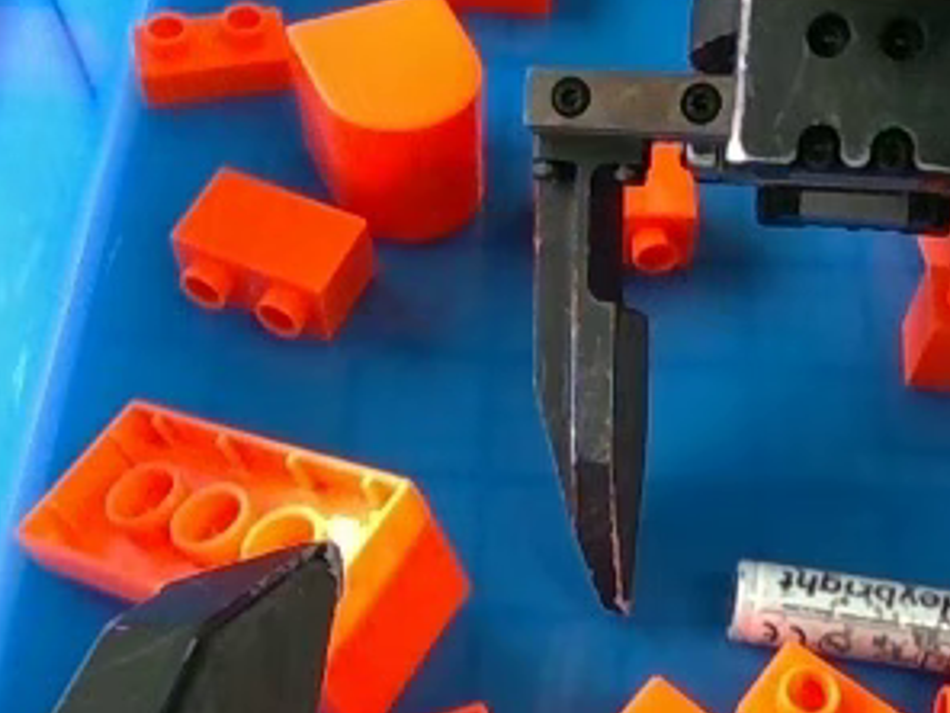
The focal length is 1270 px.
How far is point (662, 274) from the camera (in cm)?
23.6
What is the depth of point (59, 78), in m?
0.219
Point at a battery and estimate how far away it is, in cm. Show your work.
Location: (839, 615)
Opposite edges: (867, 659), (880, 579)
Span in the image = √((880 - 867)² + (659 - 579)²) = 81 px
Actual span ≈ 1.2 cm
Distance = focal length × actual span / span in the image = 1270 × 1.2 / 81 = 18.8 cm
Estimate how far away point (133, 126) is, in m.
0.242
